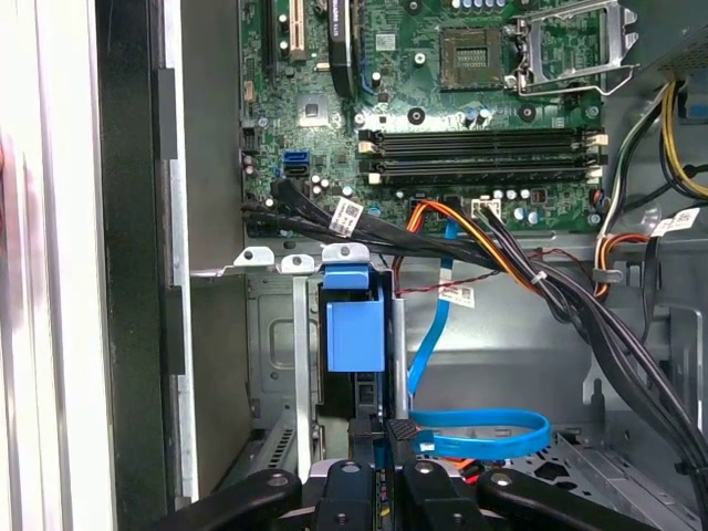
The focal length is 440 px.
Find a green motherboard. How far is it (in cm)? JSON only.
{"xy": [436, 60], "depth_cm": 29.8}
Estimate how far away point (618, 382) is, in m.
0.20
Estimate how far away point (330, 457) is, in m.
0.17
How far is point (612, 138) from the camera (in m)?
0.30
